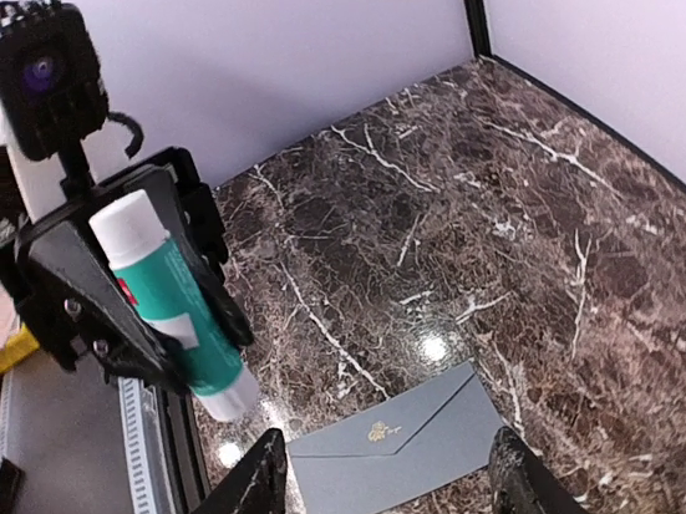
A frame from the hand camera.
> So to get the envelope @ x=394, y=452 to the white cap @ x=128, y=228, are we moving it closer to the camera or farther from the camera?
closer
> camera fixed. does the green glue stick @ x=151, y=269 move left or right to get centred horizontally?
right
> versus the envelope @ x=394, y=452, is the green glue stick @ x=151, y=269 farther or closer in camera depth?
closer
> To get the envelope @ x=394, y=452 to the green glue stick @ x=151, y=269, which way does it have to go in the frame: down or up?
up
